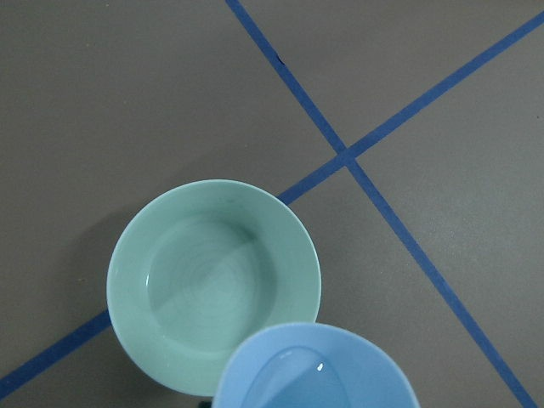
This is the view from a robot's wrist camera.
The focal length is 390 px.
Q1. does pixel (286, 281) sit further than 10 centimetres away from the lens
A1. Yep

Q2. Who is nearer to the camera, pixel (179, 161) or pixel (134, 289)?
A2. Pixel (134, 289)

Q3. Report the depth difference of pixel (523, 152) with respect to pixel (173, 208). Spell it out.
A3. Eleven centimetres

